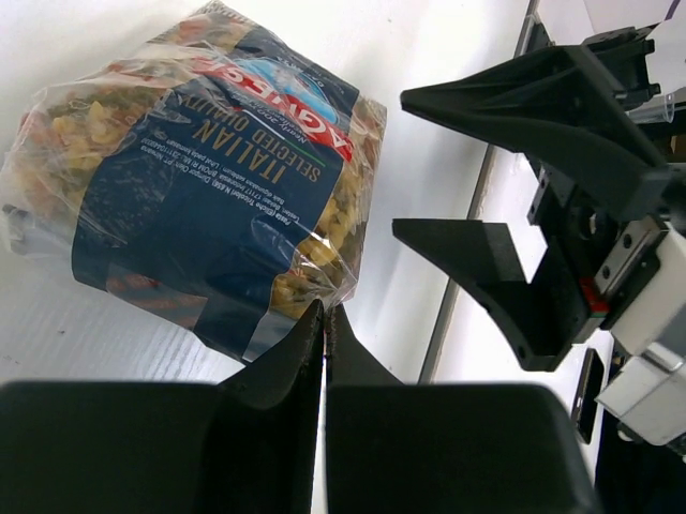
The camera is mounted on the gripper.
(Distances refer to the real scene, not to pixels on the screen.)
* **the spot at (26, 71) ↔ the spot at (200, 170) distance:** 13 cm
* **real distance the spot at (4, 297) to the spot at (575, 206):** 27 cm
* **the spot at (527, 187) observed depth:** 56 cm
